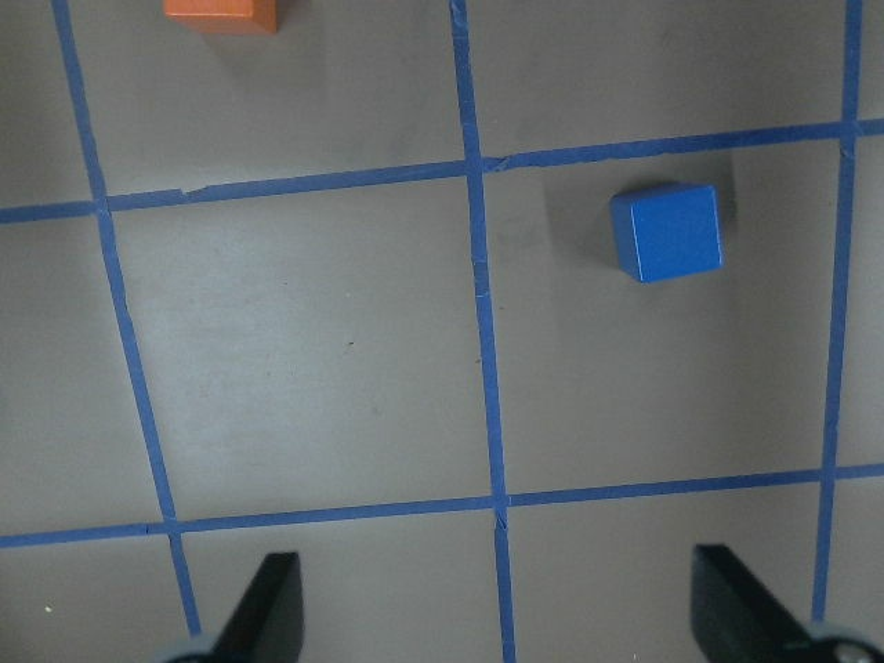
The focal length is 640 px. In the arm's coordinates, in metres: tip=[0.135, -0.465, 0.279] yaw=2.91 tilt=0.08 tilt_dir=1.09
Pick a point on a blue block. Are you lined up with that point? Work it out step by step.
Blue block: pixel (667, 235)
Where the gripper would land: (470, 337)
Gap right in the image ~ 0.114 m
Gap up in the image ~ 0.069 m
Image right, in the arm's axes = (cos(yaw), sin(yaw)) = (cos(2.91), sin(2.91)) = (-0.973, 0.230)
Image up, in the arm's axes = (-sin(yaw), cos(yaw)) = (-0.230, -0.973)
Move = gap right * image right + gap up * image up = 0.114 * (-0.973, 0.230) + 0.069 * (-0.230, -0.973) = (-0.127, -0.041) m
Target = tip + move = (0.135, -0.465) + (-0.127, -0.041) = (0.008, -0.506) m
Distance to move = sqrt((-0.127)**2 + (-0.041)**2) = 0.133 m
Lined up (within 0.02 m)? 0.133 >= 0.02, so no
